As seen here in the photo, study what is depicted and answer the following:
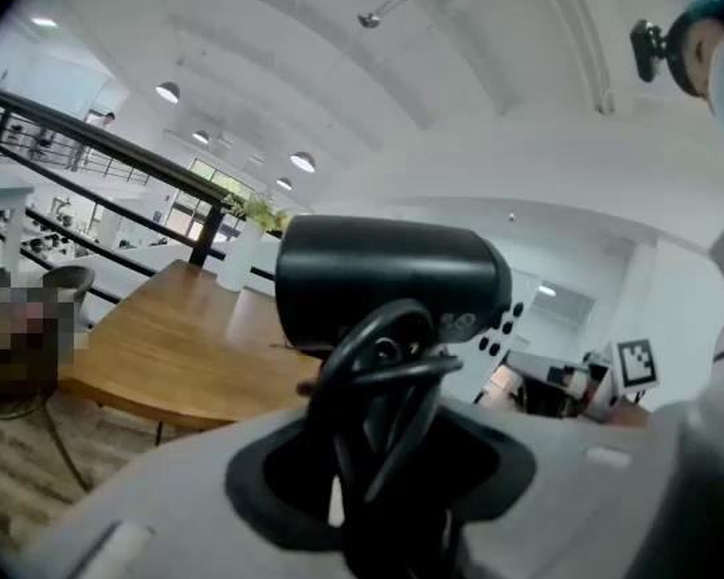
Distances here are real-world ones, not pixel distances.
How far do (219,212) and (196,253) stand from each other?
0.195 metres

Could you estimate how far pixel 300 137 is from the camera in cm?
416.9

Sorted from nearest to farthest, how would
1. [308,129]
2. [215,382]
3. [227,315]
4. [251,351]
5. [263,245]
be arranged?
[215,382] → [251,351] → [227,315] → [263,245] → [308,129]

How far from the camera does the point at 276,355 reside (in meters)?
0.461

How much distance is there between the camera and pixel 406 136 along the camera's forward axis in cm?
322.1

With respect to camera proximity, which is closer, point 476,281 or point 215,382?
point 476,281

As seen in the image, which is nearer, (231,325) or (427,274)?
(427,274)

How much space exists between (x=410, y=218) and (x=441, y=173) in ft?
6.989

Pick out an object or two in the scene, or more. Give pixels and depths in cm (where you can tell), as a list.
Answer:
- black dryer [390, 280]: 9.7 cm
- looped cord [386, 360]

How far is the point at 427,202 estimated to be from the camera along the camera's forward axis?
2727mm

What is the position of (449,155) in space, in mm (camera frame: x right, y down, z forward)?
(1130, -1795, 2293)

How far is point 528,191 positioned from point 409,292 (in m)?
2.182

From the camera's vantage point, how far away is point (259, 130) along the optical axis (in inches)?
160.58

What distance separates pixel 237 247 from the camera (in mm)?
644

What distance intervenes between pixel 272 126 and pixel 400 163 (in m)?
3.412

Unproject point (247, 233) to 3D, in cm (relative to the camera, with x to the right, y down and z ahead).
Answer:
(-39.4, -19.8, 64.4)

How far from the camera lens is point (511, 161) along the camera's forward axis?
158.0cm

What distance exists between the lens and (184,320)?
0.362 metres
